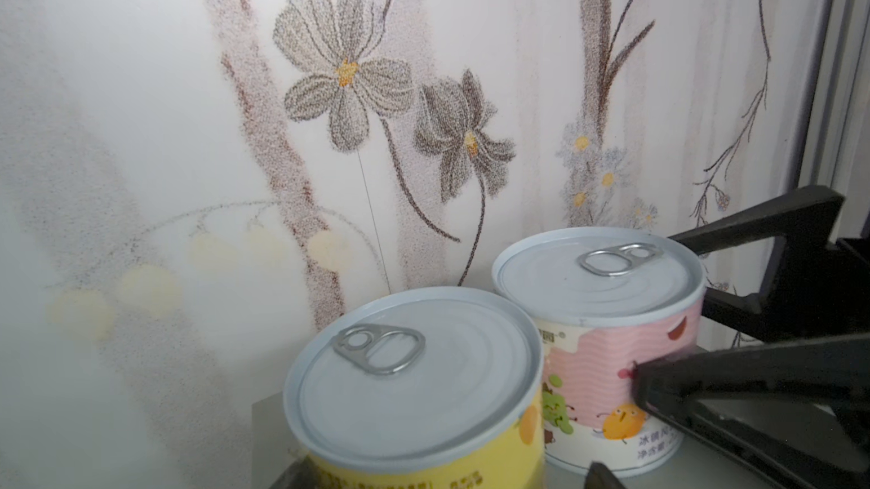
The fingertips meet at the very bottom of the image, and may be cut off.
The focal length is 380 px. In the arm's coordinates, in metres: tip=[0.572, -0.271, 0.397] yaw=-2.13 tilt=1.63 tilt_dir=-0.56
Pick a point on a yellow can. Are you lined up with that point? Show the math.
Yellow can: pixel (421, 429)
Going straight down, the gripper lands at: (444, 478)
Offset right in the image: about -0.003 m
Offset up in the image: about 0.001 m
Image right, in the arm's axes = (cos(yaw), sin(yaw)) = (cos(-2.13), sin(-2.13)) = (-0.531, -0.848)
Image up, in the arm's axes = (-sin(yaw), cos(yaw)) = (0.848, -0.531)
Move = offset right * image right + offset up * image up = -0.003 * (-0.531, -0.848) + 0.001 * (0.848, -0.531) = (0.002, 0.002) m
Goal = tip + move = (0.572, -0.271) + (0.002, 0.002) = (0.574, -0.269) m
Distance to move = sqrt(0.002^2 + 0.002^2) = 0.003 m
Lined up (within 0.02 m)? 0.003 < 0.02, so yes
